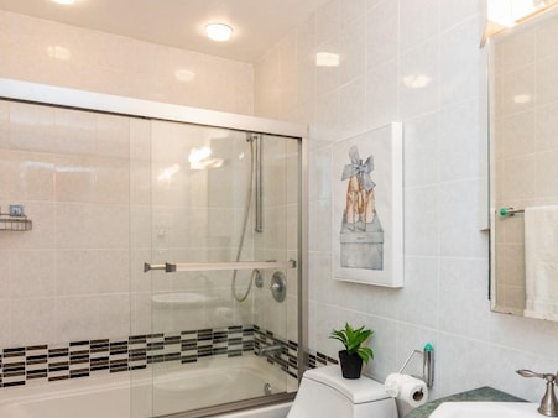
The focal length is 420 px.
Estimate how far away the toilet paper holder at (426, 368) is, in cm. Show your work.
Endpoints: (428, 342), (428, 387)
Physical span ≈ 16.8 cm
Apparent span = 387 - 342 = 45 px
Depth = focal length · physical span / apparent span = 420 · 16.8 / 45 = 156.8 cm
